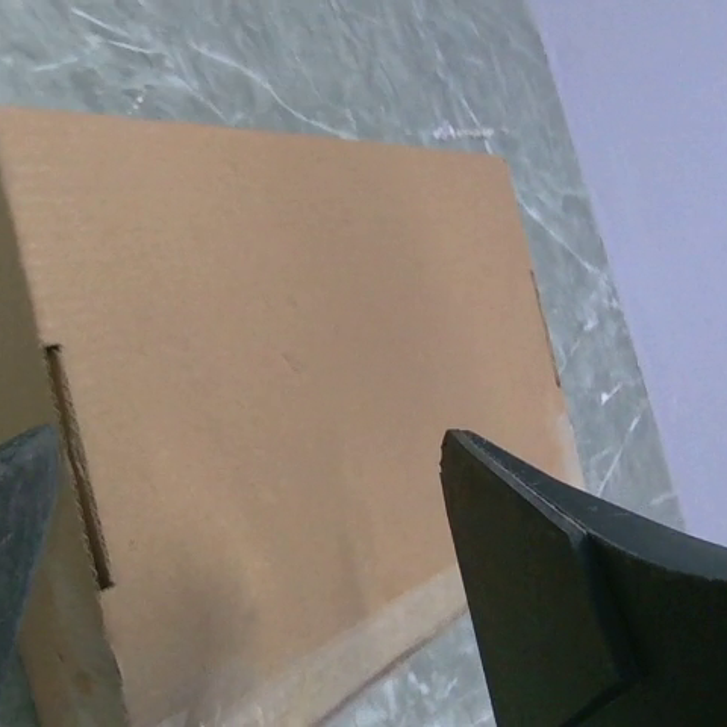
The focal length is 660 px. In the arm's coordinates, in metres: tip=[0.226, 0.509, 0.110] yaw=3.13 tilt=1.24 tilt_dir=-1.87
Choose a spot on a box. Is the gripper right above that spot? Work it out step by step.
Box: at (240, 299)
Where the gripper would land: (181, 455)
Error right in the image ≈ 0.017 m
Error up in the image ≈ 0.047 m
Image right, in the arm's axes = (cos(yaw), sin(yaw)) = (cos(3.13), sin(3.13)) = (-1.000, 0.012)
Image up, in the arm's axes = (-sin(yaw), cos(yaw)) = (-0.012, -1.000)
Move = error right × image right + error up × image up = 0.017 × (-1.000, 0.012) + 0.047 × (-0.012, -1.000) = (-0.018, -0.047) m
Goal = tip + move = (0.226, 0.509) + (-0.018, -0.047) = (0.208, 0.462) m
Length of the move = √((-0.018)² + (-0.047)²) = 0.050 m
Lined up (within 0.02 m)? 0.050 ≥ 0.02, so no
